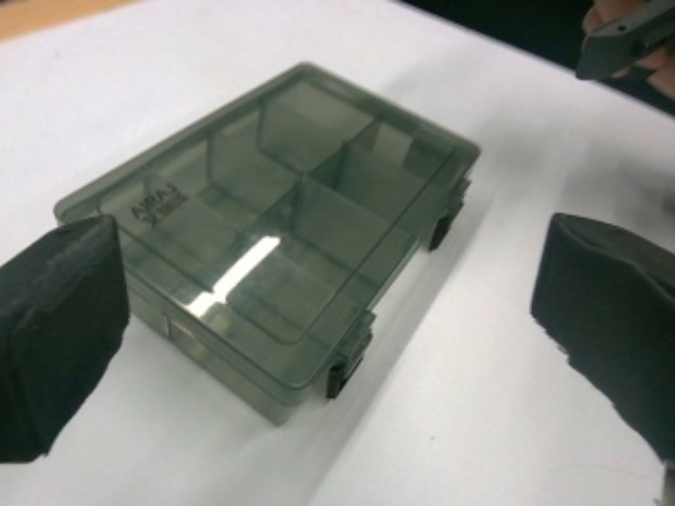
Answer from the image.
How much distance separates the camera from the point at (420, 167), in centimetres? about 27.7 centimetres
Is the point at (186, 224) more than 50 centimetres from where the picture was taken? no
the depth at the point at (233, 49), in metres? about 0.398 metres
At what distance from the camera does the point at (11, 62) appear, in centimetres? about 32.0 centimetres
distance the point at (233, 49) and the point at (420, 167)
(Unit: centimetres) about 22.7 centimetres
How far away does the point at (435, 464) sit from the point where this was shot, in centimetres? about 20.1 centimetres
